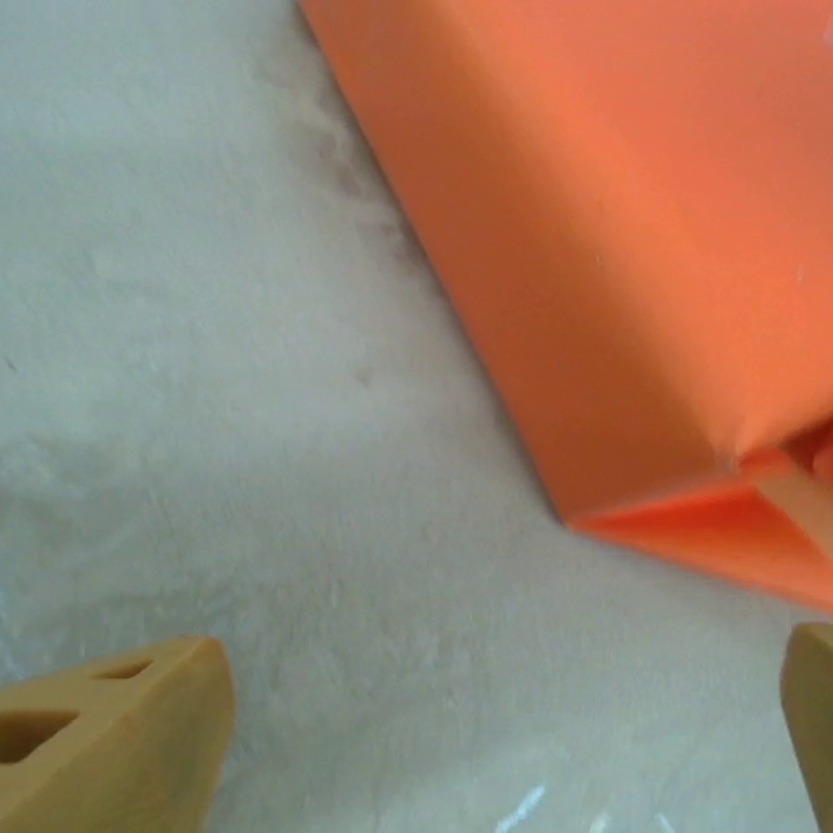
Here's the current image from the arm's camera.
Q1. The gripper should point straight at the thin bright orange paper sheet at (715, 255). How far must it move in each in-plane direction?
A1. Right by 0.049 m; up by 0.036 m

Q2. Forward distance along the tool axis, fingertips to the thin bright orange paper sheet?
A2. 0.085 m

